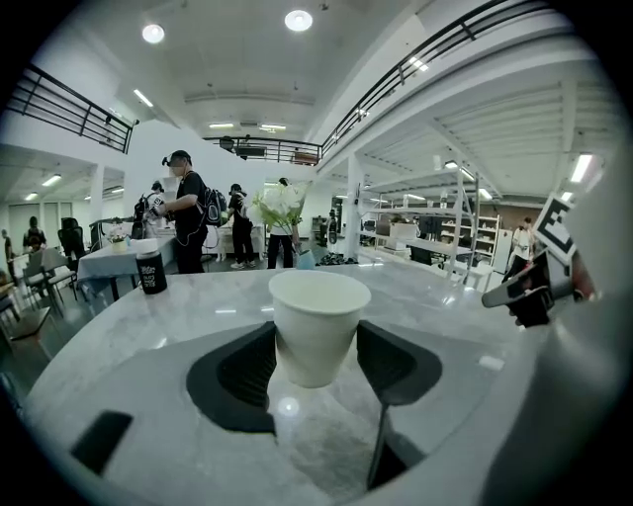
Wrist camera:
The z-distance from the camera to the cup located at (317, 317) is 3 inches.
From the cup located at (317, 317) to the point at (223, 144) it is 232 inches.
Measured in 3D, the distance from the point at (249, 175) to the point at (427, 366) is 158 inches.
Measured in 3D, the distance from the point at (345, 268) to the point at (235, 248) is 100 inches.
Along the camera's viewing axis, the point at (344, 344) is 3 inches out.
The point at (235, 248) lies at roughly 102 inches from the camera.
